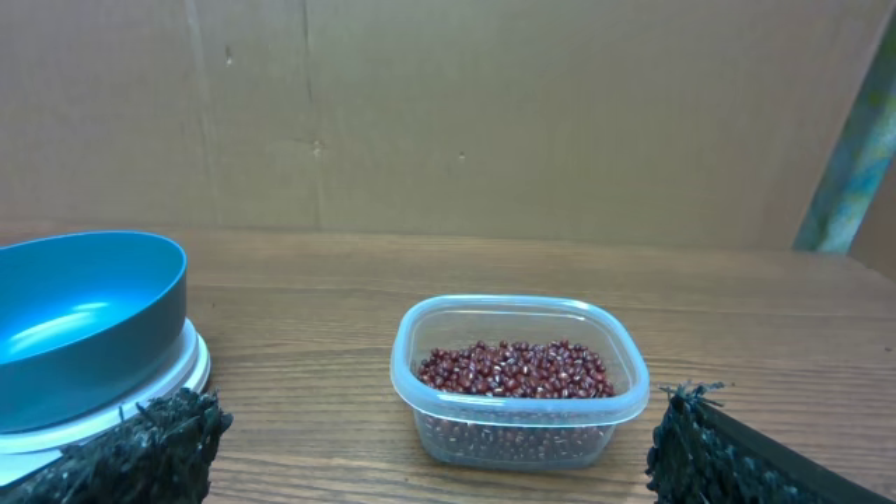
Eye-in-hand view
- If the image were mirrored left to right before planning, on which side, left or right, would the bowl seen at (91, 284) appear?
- Right.
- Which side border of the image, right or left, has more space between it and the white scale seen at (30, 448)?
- Right.
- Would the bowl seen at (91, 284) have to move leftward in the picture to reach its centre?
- No.
